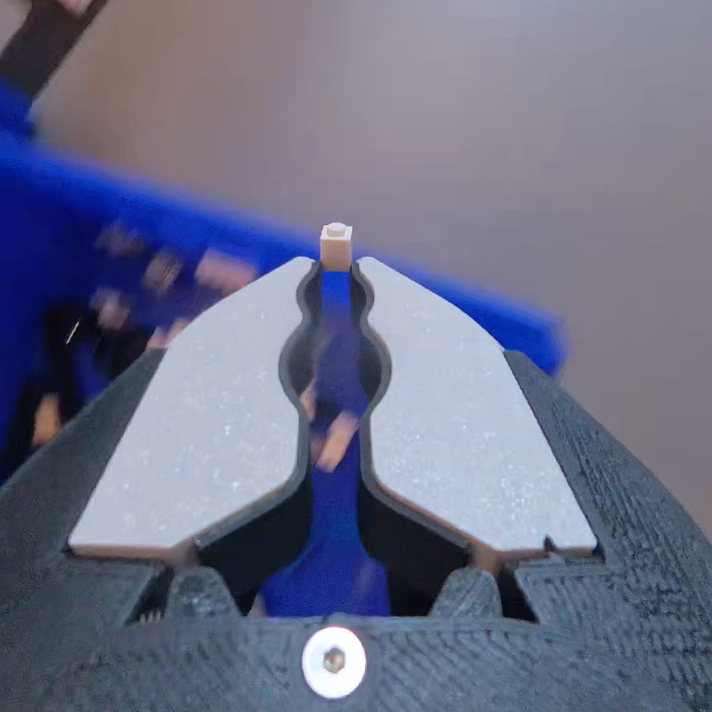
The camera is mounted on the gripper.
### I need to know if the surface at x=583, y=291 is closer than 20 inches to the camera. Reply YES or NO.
YES

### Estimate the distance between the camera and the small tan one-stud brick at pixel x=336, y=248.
5.2 inches

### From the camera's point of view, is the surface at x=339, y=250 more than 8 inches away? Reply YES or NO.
NO

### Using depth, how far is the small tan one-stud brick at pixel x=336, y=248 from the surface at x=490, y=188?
6.3 inches

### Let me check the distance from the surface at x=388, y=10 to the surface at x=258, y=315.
9.8 inches

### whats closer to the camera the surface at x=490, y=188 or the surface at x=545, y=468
The surface at x=545, y=468

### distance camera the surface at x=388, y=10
10.7 inches

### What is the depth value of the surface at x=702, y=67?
9.4 inches

